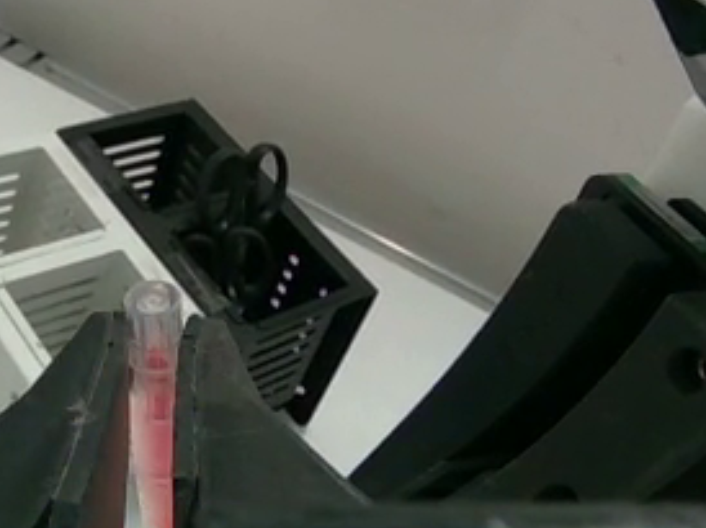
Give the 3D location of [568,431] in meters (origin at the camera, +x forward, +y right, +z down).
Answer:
(0.184, 0.037, 0.029)

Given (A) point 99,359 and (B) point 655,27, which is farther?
(B) point 655,27

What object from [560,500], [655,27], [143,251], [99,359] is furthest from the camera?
[655,27]

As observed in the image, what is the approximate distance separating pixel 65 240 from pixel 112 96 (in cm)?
37.9

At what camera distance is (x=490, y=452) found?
198mm

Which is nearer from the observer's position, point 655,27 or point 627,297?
point 627,297

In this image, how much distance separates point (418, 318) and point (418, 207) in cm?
13.0

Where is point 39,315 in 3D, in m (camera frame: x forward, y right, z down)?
(0.526, -0.168, 0.028)

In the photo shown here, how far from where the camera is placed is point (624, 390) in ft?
0.588

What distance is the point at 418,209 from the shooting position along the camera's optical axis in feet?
2.877

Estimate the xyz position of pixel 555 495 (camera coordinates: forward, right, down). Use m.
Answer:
(0.185, 0.035, 0.040)

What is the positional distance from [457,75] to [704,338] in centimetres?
64.7

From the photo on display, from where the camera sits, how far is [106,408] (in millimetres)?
107

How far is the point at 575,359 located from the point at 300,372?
43.8cm

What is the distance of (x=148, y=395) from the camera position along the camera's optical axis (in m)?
0.133

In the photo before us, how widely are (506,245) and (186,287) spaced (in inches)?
15.90

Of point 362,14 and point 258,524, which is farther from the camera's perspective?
point 362,14

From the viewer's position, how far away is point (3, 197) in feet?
1.881

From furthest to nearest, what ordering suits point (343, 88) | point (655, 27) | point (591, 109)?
point (343, 88) > point (591, 109) > point (655, 27)

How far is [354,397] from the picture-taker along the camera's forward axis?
0.698 meters

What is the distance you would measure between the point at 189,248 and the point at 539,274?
0.380 metres

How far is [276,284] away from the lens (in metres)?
0.626

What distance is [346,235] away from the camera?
2.757 ft
